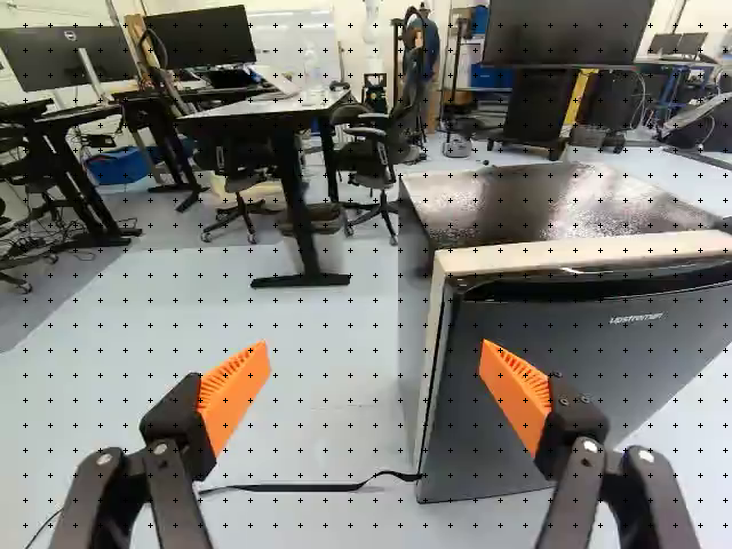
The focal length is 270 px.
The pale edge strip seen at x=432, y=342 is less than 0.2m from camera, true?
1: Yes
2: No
2
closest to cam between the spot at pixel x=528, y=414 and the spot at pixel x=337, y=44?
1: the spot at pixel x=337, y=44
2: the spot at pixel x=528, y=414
2
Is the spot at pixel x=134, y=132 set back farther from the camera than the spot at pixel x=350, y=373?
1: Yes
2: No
1
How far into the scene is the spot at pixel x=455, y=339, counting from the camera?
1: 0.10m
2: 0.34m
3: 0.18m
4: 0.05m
2
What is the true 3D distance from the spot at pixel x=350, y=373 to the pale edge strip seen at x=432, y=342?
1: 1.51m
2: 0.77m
2
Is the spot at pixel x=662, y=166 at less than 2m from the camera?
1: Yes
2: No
2
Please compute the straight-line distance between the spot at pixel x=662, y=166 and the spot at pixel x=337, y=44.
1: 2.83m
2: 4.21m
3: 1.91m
2
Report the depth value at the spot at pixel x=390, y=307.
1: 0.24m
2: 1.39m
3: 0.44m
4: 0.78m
2
